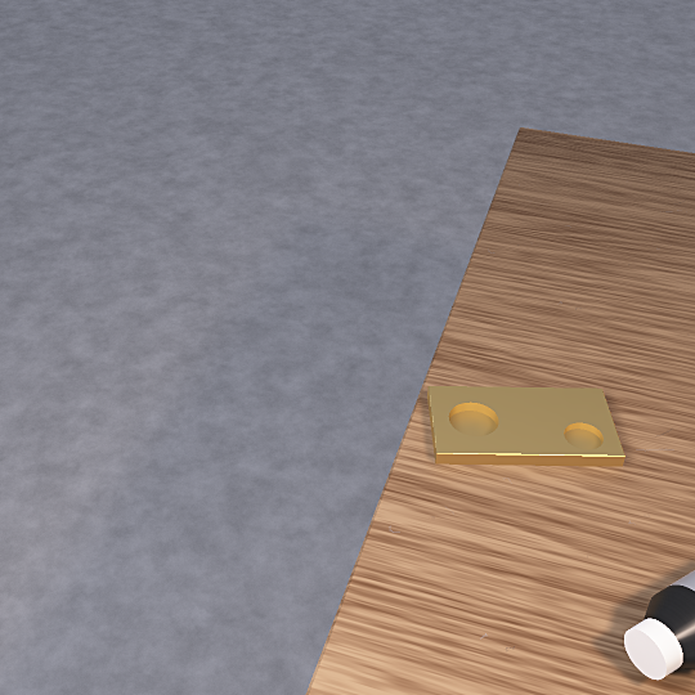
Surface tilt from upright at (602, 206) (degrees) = 90
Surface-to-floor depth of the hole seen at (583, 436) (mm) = 6
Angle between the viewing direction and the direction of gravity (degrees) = 51
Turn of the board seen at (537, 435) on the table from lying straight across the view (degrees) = 1
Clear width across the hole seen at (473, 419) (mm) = 36
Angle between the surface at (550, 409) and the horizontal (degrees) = 0
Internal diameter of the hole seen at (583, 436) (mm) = 28
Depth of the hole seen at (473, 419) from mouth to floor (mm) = 8
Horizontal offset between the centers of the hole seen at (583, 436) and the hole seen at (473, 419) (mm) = 78
